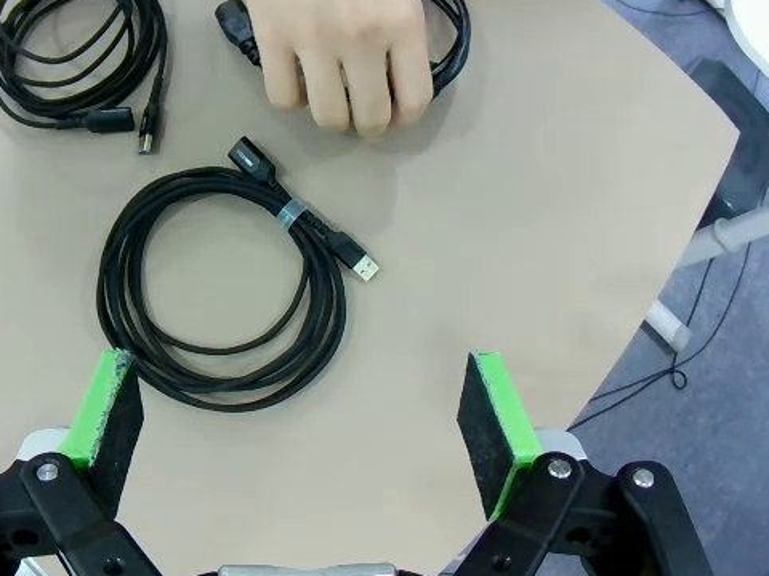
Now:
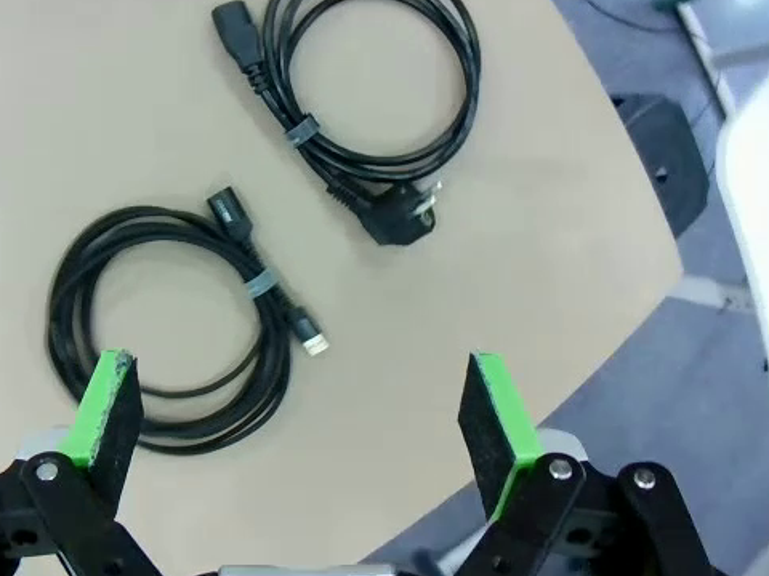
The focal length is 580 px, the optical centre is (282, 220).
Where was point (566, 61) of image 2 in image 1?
out of view
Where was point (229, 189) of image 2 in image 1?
[245, 139]
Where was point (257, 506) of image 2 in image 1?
[344, 470]
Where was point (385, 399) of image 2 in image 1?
[456, 319]
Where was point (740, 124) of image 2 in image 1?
out of view
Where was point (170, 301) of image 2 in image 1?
[214, 256]
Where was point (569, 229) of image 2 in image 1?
[596, 113]
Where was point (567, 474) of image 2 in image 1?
on the gripper
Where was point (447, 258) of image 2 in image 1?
[478, 163]
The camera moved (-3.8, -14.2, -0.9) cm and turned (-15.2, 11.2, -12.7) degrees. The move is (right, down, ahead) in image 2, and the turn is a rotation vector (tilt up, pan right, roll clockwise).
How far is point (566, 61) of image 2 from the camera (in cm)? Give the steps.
In image 1: out of view, so can't triangulate
Depth by eye ≈ 39.2 cm
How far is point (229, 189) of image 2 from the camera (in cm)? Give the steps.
In image 1: (245, 139)
Lens distortion: small
Without the rotation = (245, 139) rotated by (15.2, -11.2, 12.7) degrees = (160, -53)
Shift in y = -53 - 189 = -242 px
Pixels from centre = -53 - 220 = -273 px
Depth = (focal length * move down - pixels from centre * move ahead) / shift = (580 * (-14.2) - (-273) * (-0.9)) / (-242) = (-8236 - 245.7) / (-242) = -8481.7 / (-242) = 35.0 cm
